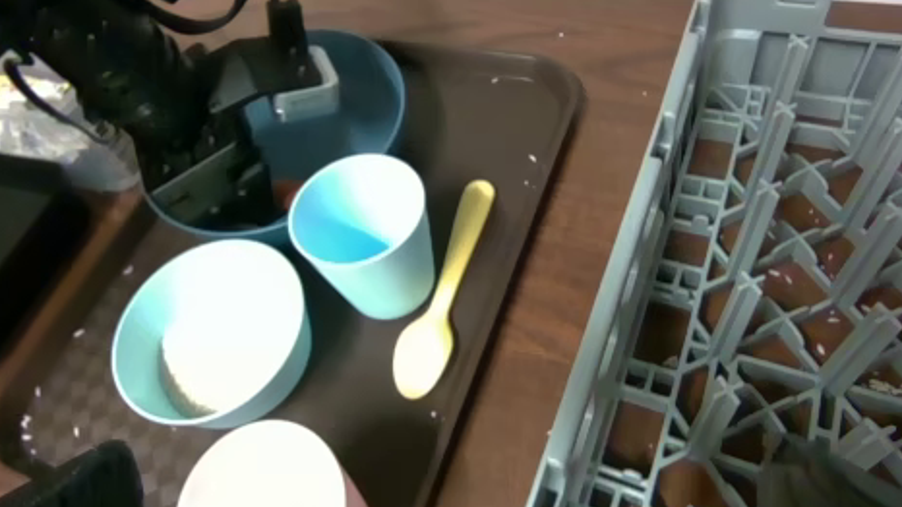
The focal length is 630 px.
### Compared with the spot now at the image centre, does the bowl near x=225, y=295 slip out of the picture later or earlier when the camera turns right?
earlier

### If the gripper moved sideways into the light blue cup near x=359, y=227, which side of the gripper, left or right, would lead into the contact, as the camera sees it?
left

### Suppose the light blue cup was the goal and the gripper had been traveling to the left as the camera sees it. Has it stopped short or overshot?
stopped short

